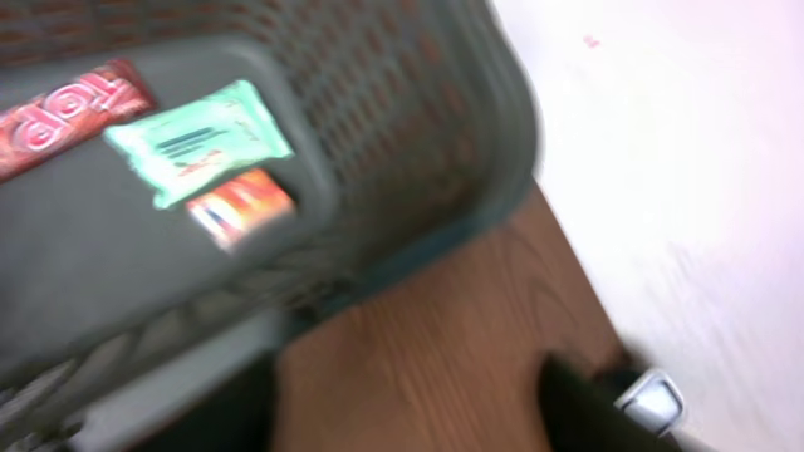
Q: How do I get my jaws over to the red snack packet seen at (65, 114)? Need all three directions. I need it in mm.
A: left 275, up 10, forward 262
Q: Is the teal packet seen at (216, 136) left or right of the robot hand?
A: left
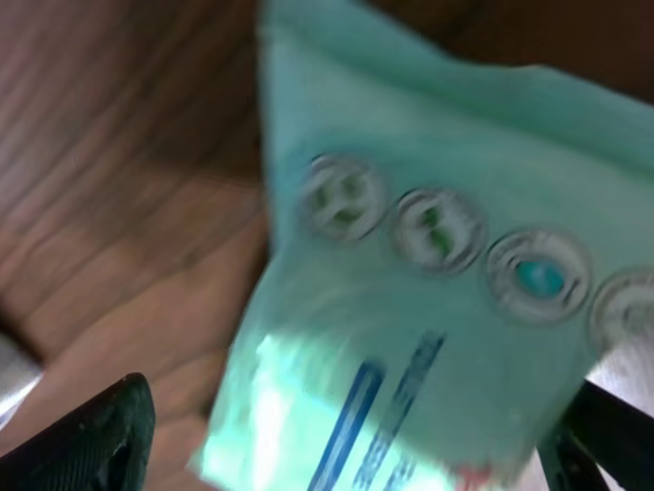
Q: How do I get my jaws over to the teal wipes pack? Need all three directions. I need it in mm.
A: right 30, up 45, back 1
